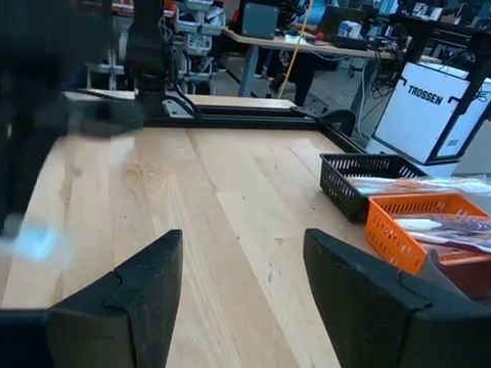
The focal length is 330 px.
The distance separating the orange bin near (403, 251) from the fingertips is 32.5 cm.
